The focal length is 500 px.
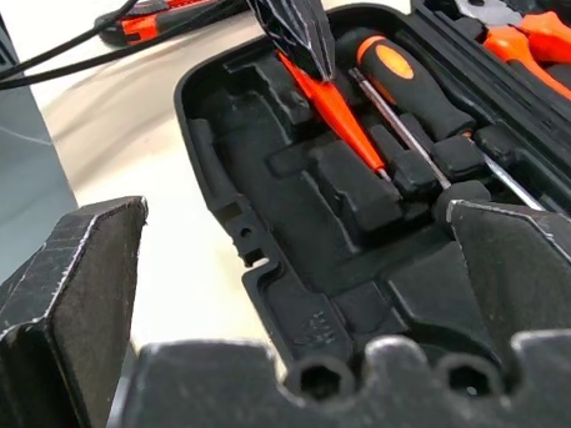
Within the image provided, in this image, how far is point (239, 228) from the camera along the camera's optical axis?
20.9 centimetres

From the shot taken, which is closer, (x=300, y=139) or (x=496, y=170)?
(x=496, y=170)

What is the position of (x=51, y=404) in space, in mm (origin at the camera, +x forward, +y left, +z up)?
(62, 30, -24)

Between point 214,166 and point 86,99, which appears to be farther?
point 86,99

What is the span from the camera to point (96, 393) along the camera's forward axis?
6.9cm

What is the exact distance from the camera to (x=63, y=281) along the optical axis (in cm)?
6.2

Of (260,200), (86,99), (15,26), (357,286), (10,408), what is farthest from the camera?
(15,26)

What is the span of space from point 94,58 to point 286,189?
0.17 meters

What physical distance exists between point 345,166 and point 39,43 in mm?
270

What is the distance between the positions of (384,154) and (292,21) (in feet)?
0.26

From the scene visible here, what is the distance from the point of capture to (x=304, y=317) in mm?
188

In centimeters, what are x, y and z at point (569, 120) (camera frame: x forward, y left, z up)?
(21.8, -12.3, 4.1)

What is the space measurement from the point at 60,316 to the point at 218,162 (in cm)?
18.4

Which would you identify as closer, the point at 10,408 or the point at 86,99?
the point at 10,408

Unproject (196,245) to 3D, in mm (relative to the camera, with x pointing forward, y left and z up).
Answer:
(235, 42, -15)

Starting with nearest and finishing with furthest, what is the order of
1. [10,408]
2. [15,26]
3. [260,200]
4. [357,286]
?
[10,408]
[357,286]
[260,200]
[15,26]

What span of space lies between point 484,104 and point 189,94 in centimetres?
15.1

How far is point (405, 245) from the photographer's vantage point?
0.22 m

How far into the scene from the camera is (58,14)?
384 millimetres

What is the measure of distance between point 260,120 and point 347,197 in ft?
0.27

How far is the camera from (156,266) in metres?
0.23

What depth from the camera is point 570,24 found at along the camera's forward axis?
0.28 m

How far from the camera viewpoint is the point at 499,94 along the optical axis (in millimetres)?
238
